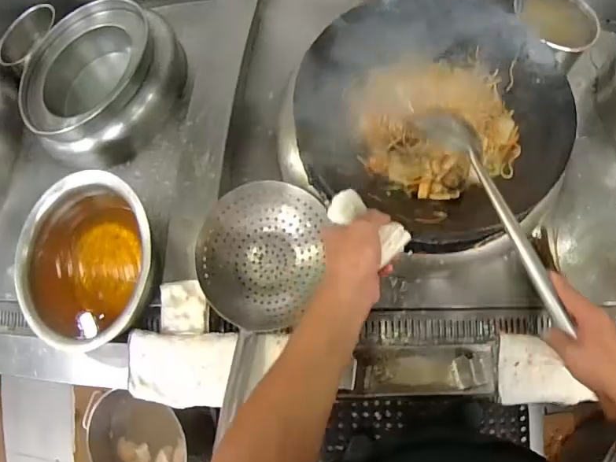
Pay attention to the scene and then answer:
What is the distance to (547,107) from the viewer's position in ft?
2.388

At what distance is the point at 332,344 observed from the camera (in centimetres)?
49.3

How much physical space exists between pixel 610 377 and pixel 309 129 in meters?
0.557

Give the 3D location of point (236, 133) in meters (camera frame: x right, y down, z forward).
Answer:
(-0.152, -0.192, 0.968)

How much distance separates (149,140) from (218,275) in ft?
1.190

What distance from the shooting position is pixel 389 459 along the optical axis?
47.6cm

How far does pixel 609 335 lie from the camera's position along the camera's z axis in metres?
0.440

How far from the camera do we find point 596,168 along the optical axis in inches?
35.31

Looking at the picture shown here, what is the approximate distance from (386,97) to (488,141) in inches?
7.51

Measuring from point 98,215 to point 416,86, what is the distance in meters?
0.691

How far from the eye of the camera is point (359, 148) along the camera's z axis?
0.770 meters

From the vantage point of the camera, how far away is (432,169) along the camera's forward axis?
2.490ft

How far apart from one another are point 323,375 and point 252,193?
42.2 cm

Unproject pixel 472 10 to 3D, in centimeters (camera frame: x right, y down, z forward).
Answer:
(26.6, -40.1, 77.2)

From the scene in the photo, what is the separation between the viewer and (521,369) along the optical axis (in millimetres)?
710

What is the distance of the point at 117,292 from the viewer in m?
0.848

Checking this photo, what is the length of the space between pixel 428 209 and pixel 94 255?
0.622 meters

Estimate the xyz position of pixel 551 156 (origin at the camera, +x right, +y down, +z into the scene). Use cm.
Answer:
(38.8, -12.8, 71.2)
